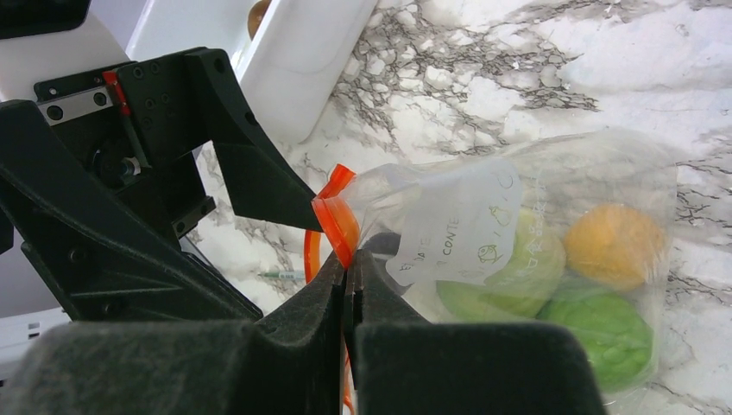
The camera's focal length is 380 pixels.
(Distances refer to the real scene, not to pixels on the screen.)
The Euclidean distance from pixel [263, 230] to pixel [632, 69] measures eighteen inches.
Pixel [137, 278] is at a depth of six inches.
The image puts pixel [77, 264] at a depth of six inches.
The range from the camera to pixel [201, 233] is twenty-four inches.
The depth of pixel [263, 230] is twenty-one inches.
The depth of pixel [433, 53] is seventeen inches.
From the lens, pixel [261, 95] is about sixteen inches away.
